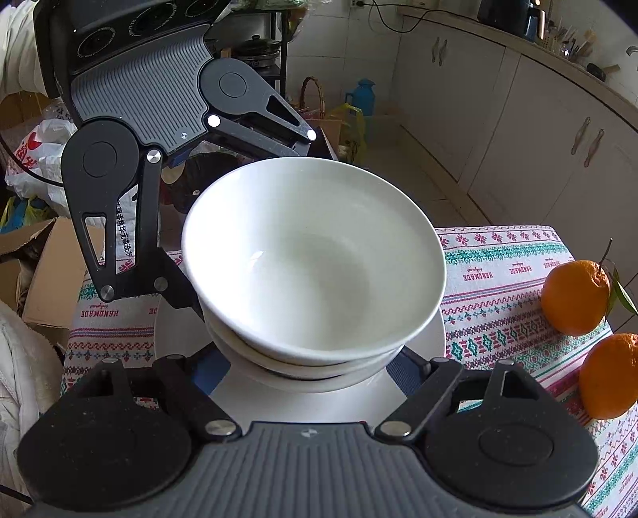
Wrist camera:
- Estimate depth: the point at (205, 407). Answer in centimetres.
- About 6.4 centimetres
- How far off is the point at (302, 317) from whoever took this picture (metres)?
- About 0.138 metres
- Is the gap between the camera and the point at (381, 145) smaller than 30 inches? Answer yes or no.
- No
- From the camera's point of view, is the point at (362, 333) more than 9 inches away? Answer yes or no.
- No
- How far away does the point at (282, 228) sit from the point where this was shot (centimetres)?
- About 15.1 centimetres
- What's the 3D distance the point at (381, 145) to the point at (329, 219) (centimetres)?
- About 159.1 centimetres
